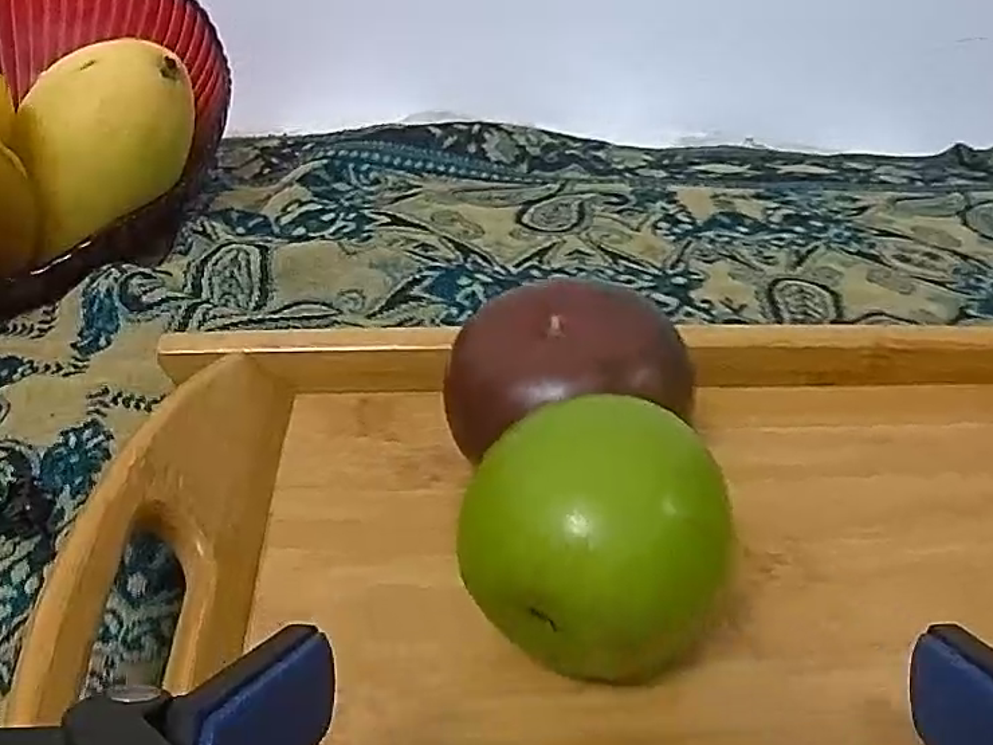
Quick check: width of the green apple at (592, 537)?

5.4 cm

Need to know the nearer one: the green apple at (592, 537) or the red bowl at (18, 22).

the green apple

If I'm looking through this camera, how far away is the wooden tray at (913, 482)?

27.9 cm

